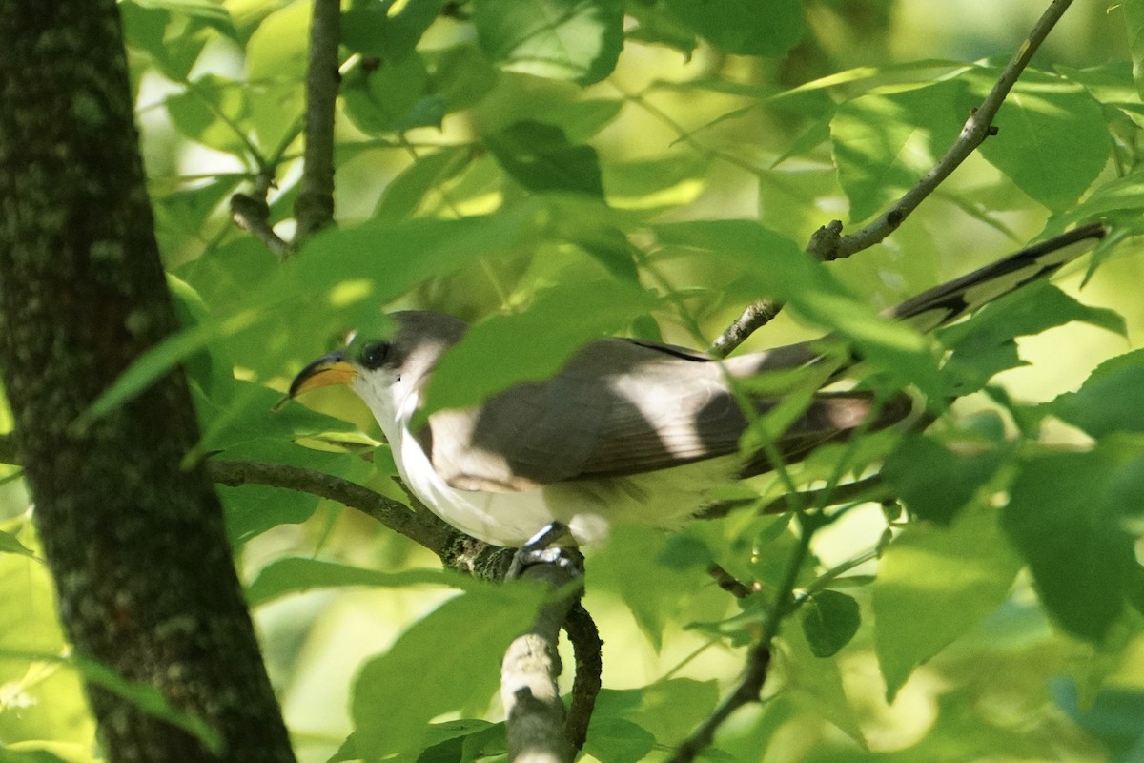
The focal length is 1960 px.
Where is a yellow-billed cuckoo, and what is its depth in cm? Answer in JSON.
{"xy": [616, 419], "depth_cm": 63.3}
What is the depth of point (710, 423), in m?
0.607
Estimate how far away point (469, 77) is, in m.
0.627
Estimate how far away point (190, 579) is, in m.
0.412
